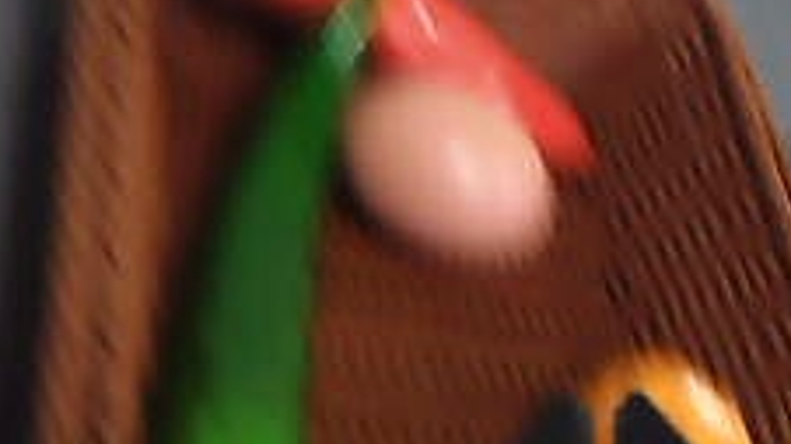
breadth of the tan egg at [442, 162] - 5.8 cm
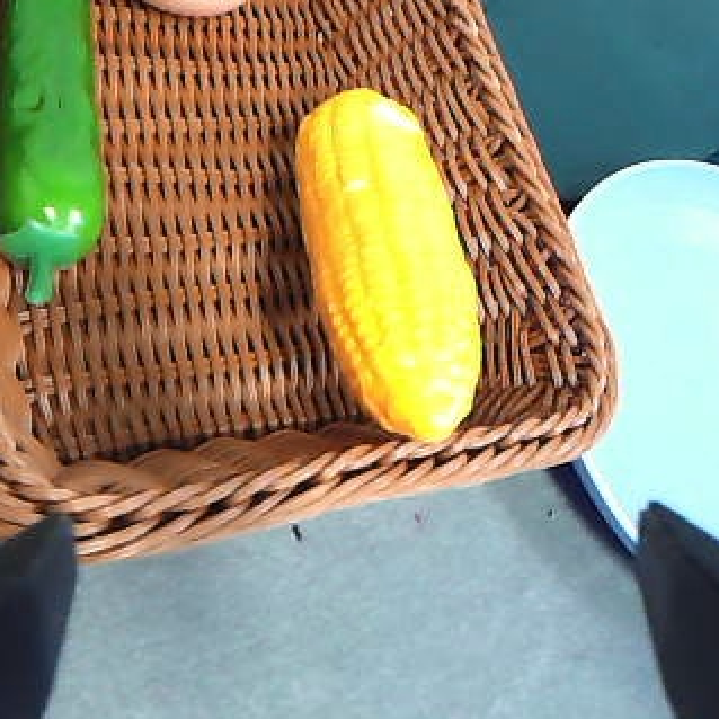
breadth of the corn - 4.5 cm
